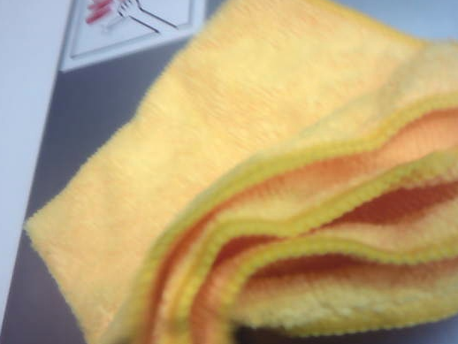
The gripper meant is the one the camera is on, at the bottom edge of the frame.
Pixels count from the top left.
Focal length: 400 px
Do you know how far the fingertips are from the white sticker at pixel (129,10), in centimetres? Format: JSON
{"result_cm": 19.2}
